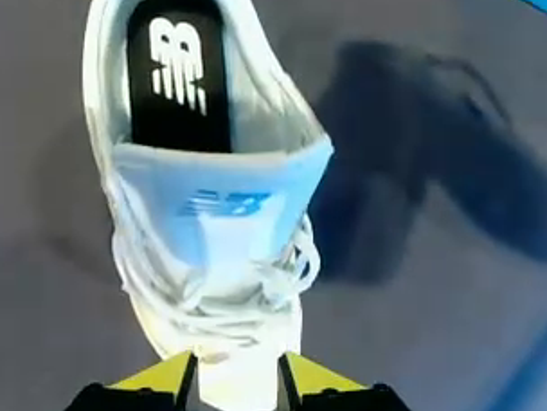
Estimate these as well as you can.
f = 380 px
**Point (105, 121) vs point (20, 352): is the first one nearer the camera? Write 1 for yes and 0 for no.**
1

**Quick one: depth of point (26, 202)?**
8.6 in

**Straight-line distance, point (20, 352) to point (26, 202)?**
4.6 in

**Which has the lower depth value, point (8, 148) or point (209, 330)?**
Point (209, 330)

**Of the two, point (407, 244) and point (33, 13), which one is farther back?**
Point (407, 244)

